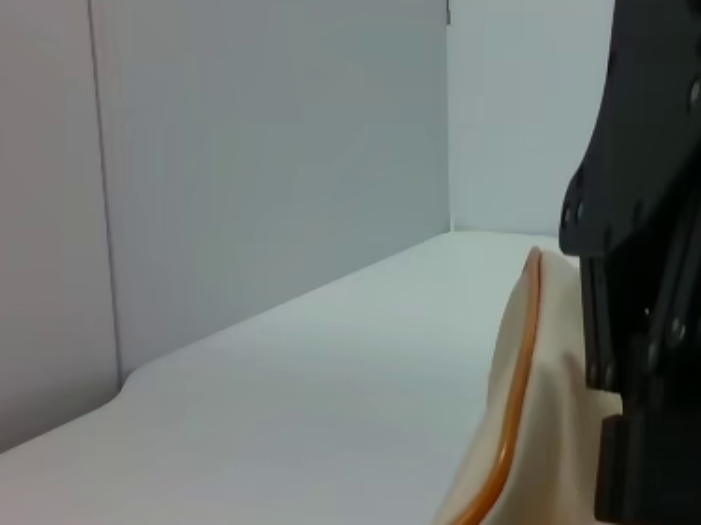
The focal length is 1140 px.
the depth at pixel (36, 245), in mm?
553 mm
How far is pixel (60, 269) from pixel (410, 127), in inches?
14.9 in
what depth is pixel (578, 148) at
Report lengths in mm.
892 mm
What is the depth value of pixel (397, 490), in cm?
46.3 cm
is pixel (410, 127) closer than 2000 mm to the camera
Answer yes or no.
yes
